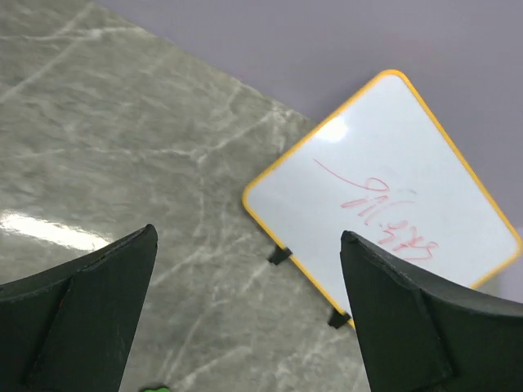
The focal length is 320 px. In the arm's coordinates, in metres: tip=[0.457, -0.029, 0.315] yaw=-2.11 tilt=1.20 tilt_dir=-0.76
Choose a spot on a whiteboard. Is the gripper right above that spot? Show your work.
Whiteboard: pixel (384, 193)
Where the gripper would land: (139, 264)
Error right in the image ≈ 0.300 m
Error up in the image ≈ 0.107 m
Image right, in the arm's axes = (cos(yaw), sin(yaw)) = (cos(-2.11), sin(-2.11)) = (-0.513, -0.858)
Image up, in the arm's axes = (-sin(yaw), cos(yaw)) = (0.858, -0.513)
Move = error right · image right + error up · image up = 0.300 · (-0.513, -0.858) + 0.107 · (0.858, -0.513) = (-0.062, -0.312) m
Goal = tip + move = (0.457, -0.029) + (-0.062, -0.312) = (0.395, -0.341) m
Distance to move = √((-0.062)² + (-0.312)²) = 0.318 m
Lined up (within 0.02 m)? 0.318 ≥ 0.02, so no
